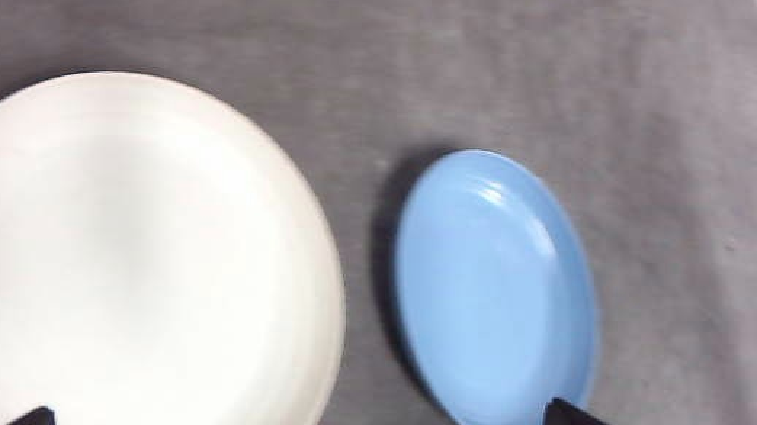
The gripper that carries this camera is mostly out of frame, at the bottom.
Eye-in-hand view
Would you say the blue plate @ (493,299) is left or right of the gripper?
Right.
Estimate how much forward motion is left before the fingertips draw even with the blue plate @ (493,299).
311mm.
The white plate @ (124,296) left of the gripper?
Yes.
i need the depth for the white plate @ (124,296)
312mm.
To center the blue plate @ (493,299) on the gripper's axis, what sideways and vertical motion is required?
Right: 129mm / down: 111mm.
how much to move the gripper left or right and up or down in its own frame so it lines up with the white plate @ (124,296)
Left: 85mm / down: 53mm.
